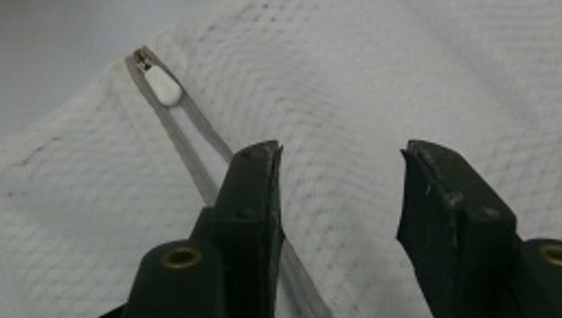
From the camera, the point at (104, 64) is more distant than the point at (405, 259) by 8.1 centimetres.
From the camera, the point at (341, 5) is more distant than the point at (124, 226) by 3.2 centimetres.
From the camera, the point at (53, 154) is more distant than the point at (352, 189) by 4.4 centimetres.
